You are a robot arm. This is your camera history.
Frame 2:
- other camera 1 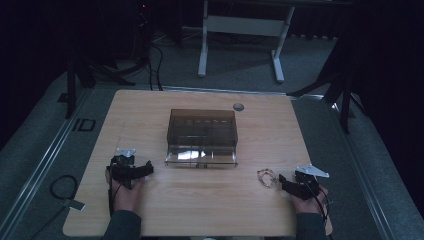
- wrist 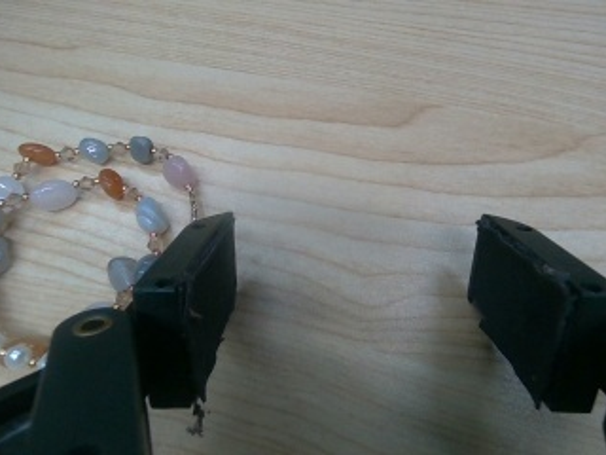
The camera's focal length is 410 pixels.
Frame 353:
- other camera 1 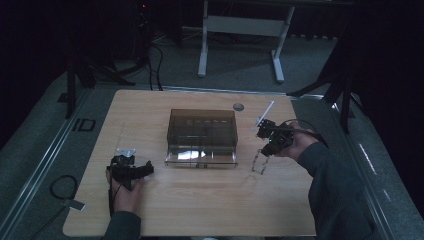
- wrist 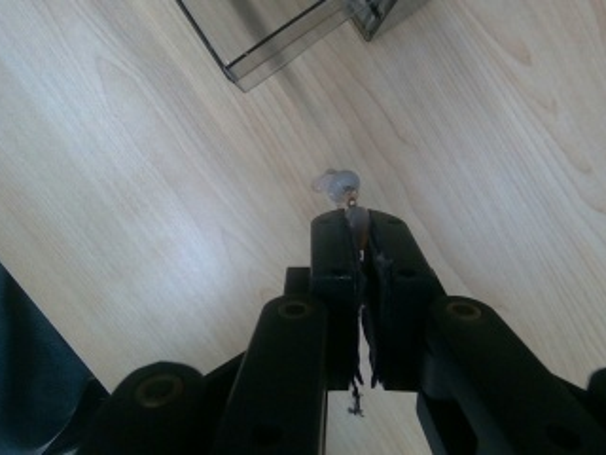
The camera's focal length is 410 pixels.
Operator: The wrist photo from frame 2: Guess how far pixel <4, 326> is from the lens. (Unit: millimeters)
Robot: 105
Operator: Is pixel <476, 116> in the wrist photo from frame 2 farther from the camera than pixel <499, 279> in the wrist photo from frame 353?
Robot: No.
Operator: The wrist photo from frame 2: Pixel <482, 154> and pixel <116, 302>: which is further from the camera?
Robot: pixel <482, 154>
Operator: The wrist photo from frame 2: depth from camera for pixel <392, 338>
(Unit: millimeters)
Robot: 102
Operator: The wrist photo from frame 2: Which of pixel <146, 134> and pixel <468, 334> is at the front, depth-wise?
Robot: pixel <468, 334>
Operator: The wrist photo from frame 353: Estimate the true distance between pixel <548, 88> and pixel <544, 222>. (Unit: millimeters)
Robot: 88
